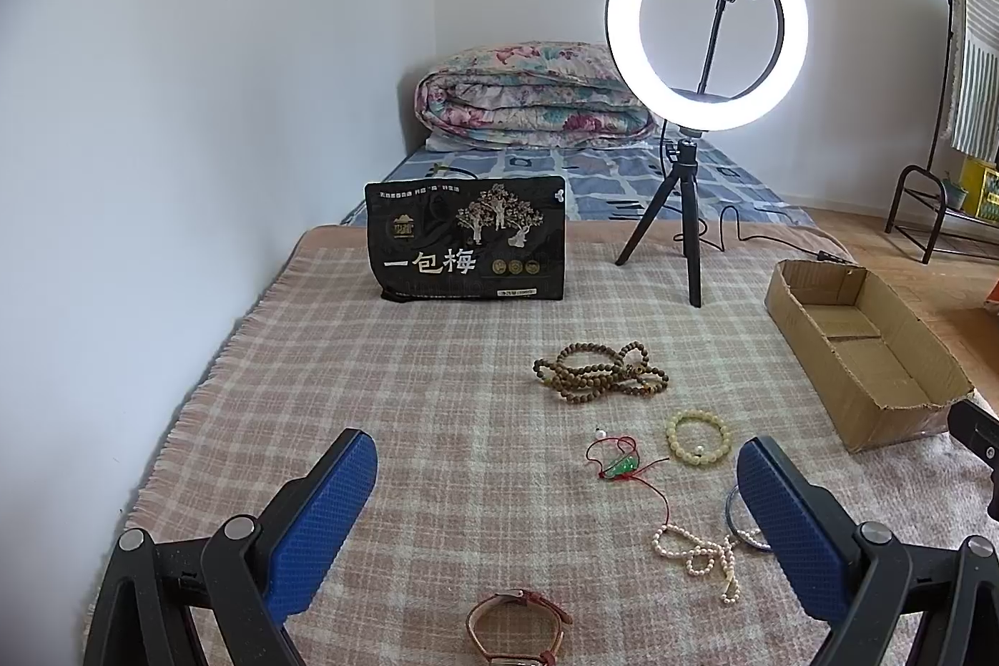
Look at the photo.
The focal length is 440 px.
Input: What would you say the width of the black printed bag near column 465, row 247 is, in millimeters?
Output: Something like 141 mm.
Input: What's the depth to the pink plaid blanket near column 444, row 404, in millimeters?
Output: 383 mm.
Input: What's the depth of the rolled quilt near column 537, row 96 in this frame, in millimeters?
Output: Roughly 1162 mm.
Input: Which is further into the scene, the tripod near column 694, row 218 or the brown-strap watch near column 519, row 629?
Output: The farther one is the tripod.
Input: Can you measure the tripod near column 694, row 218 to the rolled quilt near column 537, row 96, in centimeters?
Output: Straight line: 84.2 cm.
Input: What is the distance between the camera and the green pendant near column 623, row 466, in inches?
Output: Looks like 12.9 in.
